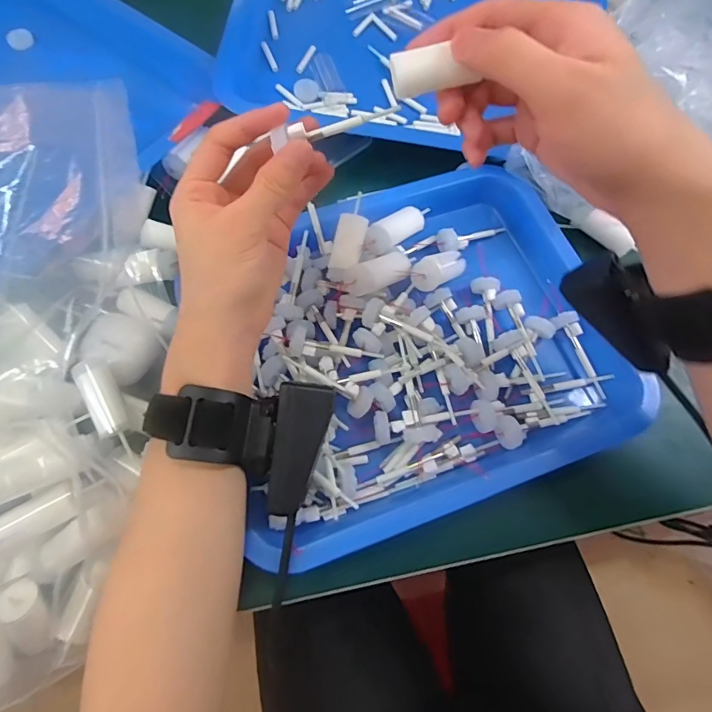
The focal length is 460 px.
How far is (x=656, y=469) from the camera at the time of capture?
1.006ft

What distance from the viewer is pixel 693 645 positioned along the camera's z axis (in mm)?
878

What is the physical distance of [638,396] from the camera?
31.6cm

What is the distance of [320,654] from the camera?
1.552 ft

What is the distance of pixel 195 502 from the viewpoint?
242mm

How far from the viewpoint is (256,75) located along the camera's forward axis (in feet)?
1.20

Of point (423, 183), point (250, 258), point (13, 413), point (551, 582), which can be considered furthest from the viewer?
point (551, 582)

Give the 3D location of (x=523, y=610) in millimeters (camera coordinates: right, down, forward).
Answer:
(160, 240, 484)

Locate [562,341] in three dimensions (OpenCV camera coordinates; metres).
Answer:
(0.150, -0.014, 0.343)

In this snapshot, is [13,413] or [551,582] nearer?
[13,413]

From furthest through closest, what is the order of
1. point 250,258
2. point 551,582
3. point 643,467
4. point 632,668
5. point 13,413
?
point 632,668 → point 551,582 → point 643,467 → point 13,413 → point 250,258

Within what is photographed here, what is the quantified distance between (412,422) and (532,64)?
0.20 metres

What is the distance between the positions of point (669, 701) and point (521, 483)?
32.84 inches

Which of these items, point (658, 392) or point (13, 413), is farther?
point (658, 392)

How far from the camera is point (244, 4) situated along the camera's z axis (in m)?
0.38

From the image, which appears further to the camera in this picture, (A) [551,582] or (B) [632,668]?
(B) [632,668]

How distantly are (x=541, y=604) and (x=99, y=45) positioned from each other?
0.69 meters

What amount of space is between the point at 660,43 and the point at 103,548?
21.02 inches

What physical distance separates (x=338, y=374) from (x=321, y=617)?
29.9 cm

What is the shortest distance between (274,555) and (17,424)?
16.4cm

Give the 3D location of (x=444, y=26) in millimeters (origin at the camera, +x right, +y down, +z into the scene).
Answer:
(41, -155, 197)

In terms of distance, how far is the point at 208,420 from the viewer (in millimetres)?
232

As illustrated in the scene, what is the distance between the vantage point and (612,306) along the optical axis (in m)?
0.26
